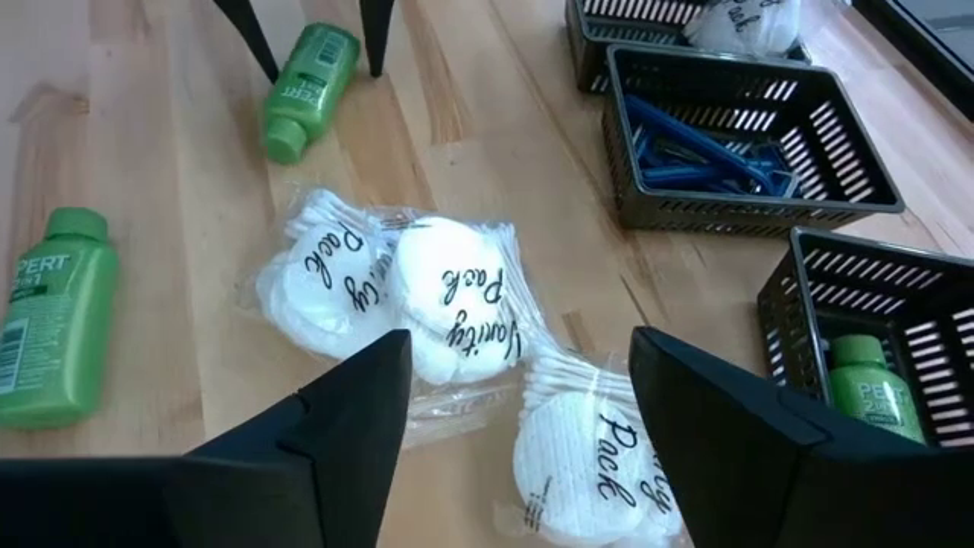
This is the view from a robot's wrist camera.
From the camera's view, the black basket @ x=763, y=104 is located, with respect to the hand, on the right.
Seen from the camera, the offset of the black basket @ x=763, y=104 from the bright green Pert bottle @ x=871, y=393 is 0.0 centimetres to the left, 17.0 centimetres up and 9.2 centimetres forward.
